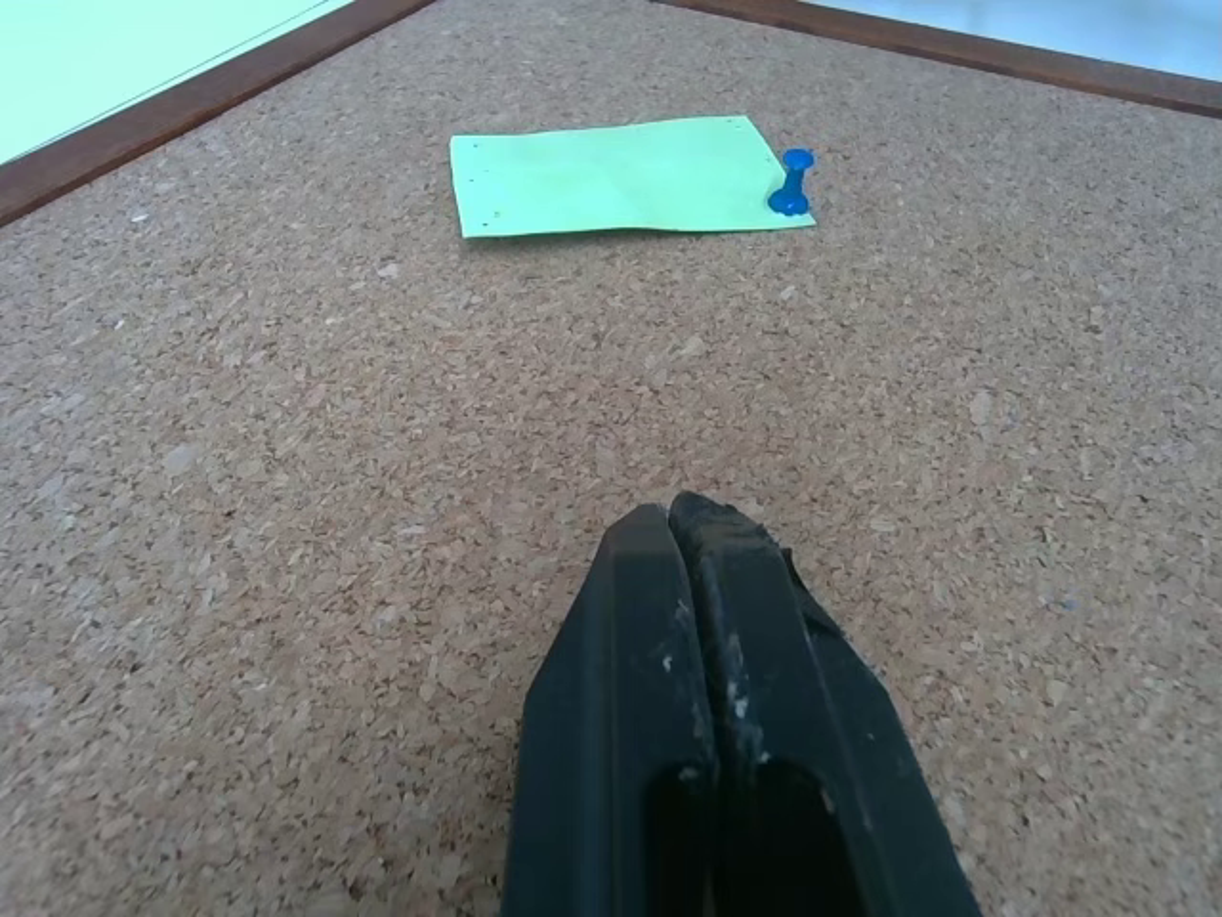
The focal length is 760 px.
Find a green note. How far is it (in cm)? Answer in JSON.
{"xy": [623, 176], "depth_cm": 16.8}
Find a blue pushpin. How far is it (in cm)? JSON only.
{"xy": [795, 180], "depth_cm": 15.7}
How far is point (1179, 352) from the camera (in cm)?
13.6
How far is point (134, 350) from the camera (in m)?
0.13
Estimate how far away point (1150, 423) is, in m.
0.12
